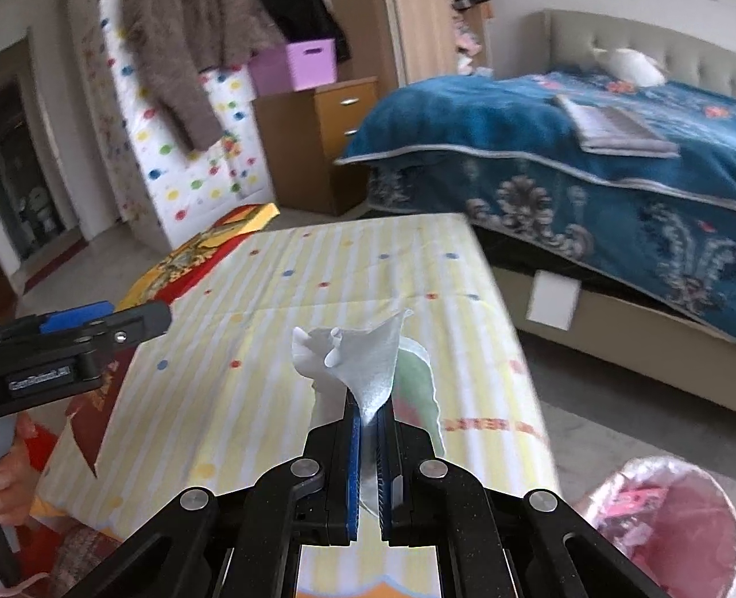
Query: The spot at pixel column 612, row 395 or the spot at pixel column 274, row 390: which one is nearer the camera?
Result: the spot at pixel column 274, row 390
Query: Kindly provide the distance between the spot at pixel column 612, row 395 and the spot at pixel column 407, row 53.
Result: roughly 154.9 centimeters
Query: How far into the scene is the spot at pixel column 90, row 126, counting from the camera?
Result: roughly 192.8 centimeters
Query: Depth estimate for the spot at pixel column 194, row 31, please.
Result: roughly 99.9 centimeters
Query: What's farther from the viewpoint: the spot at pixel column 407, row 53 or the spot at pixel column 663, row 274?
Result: the spot at pixel column 407, row 53
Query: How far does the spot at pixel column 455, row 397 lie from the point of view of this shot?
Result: roughly 25.5 centimeters
